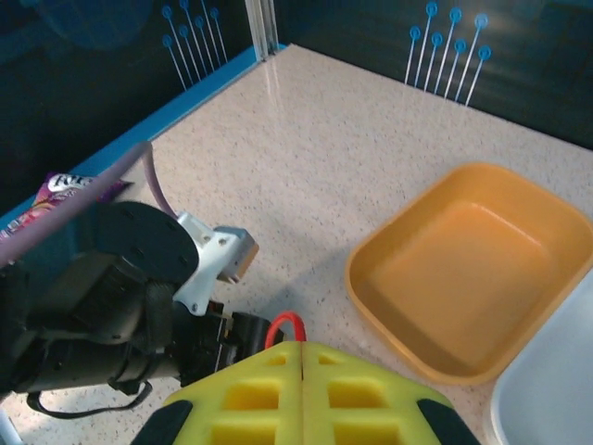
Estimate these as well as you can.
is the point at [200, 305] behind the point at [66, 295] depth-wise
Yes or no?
yes
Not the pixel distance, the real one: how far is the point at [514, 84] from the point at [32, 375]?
~62.3 cm
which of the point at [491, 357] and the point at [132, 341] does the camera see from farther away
the point at [491, 357]
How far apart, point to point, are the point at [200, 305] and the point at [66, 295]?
~11.4 cm
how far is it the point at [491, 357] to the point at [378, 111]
~39.9 cm
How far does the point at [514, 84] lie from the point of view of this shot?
~51.6 cm
